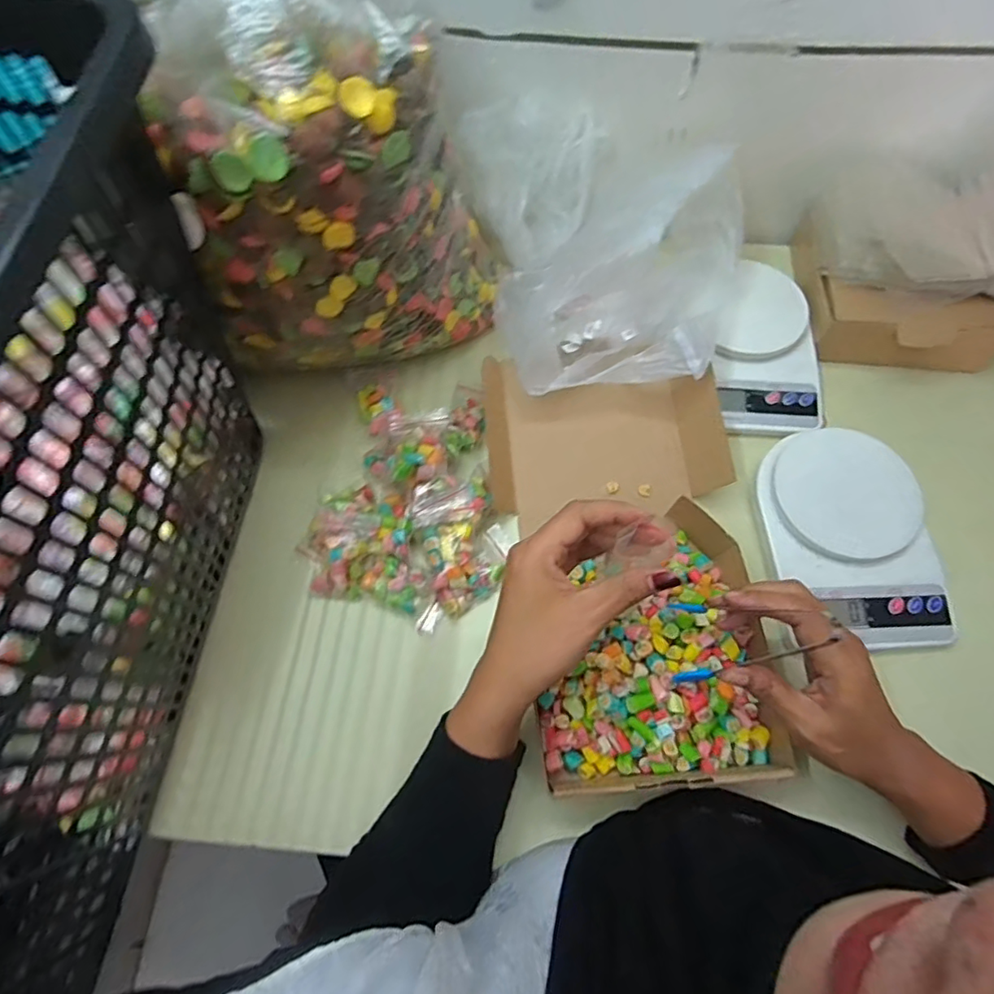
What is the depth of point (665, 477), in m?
0.409
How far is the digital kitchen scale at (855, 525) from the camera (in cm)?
43.8
